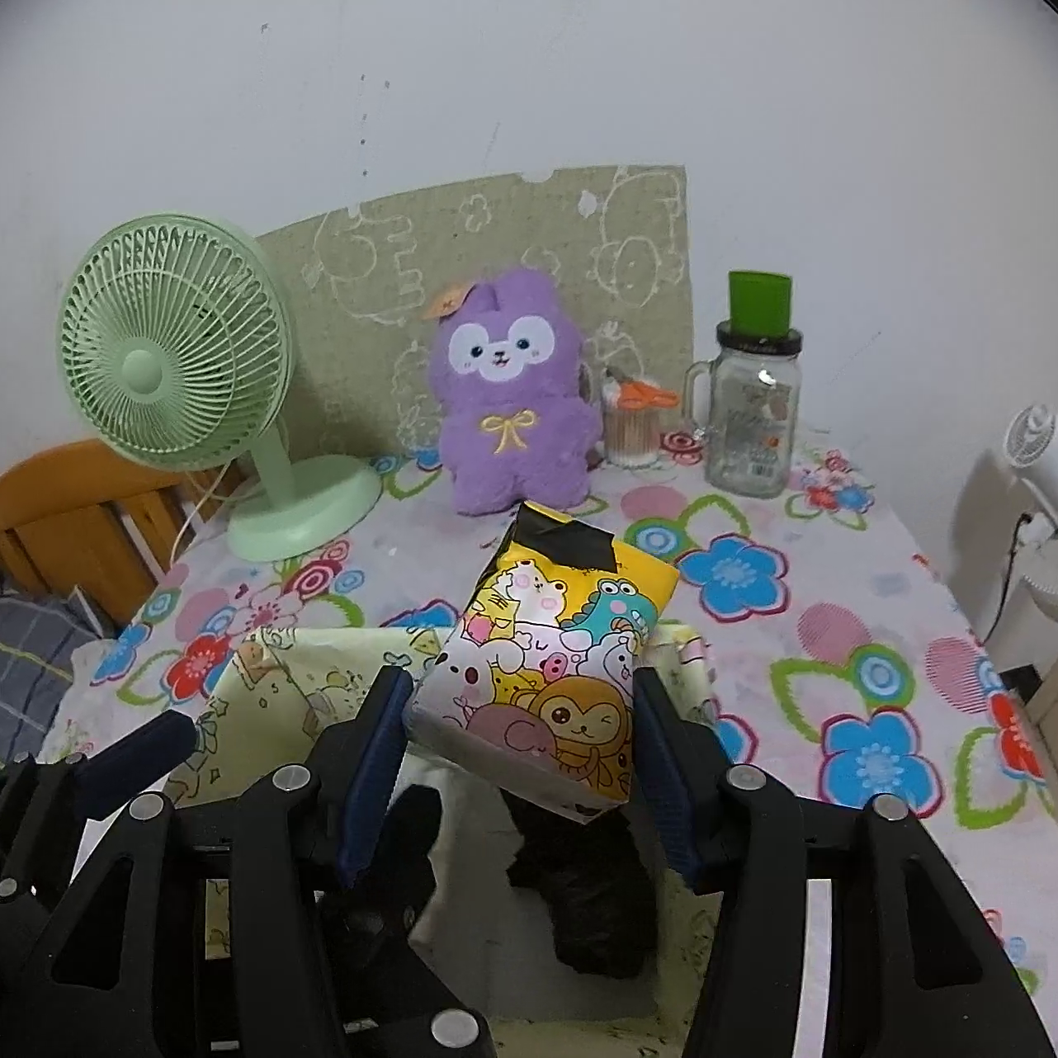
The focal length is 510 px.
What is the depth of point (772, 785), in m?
0.069
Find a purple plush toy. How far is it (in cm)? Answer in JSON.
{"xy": [519, 433], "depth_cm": 39.9}
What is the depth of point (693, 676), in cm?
16.4
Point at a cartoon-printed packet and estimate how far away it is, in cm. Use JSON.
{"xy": [523, 698], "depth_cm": 10.3}
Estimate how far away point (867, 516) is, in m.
0.360
